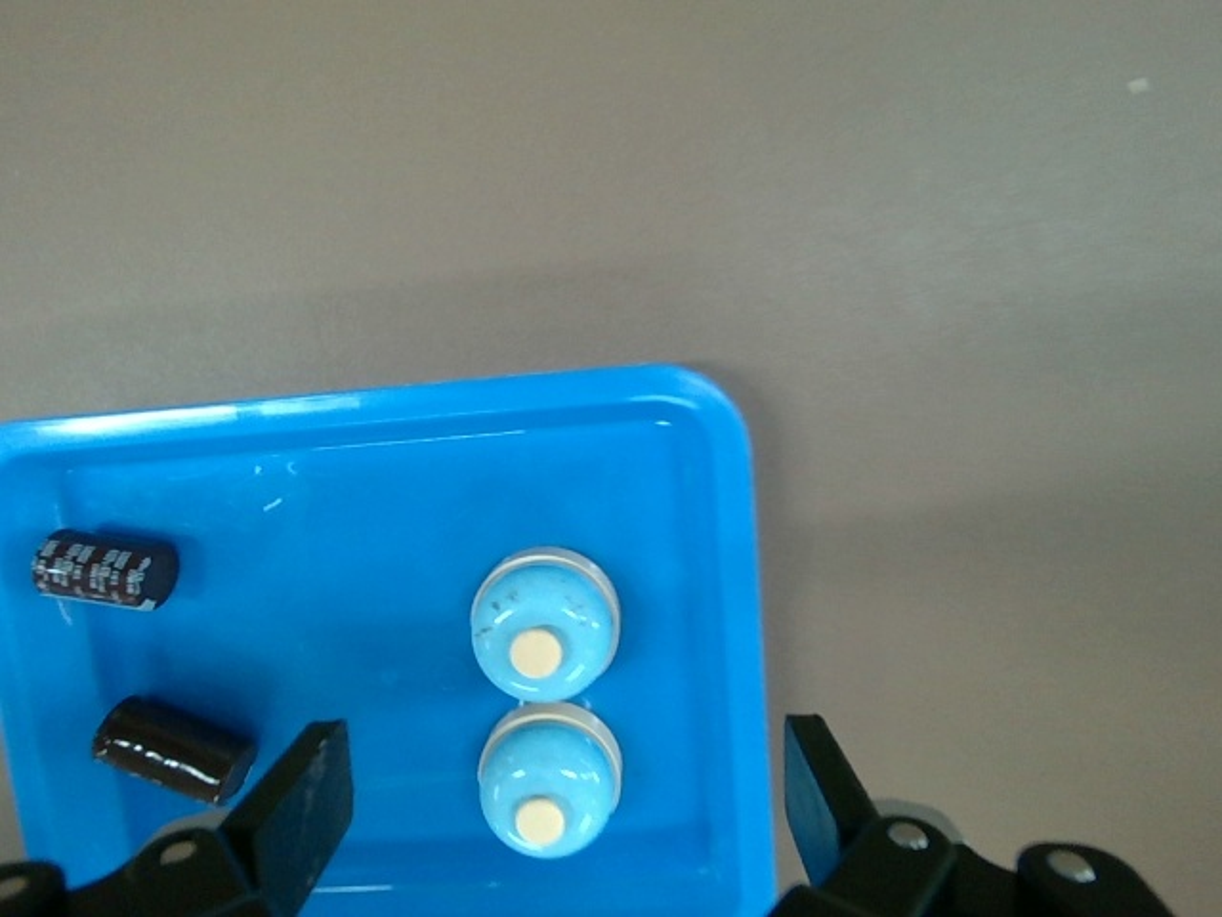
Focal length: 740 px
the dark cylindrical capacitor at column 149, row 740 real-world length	0.065 meters
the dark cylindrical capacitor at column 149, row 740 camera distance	0.321 meters
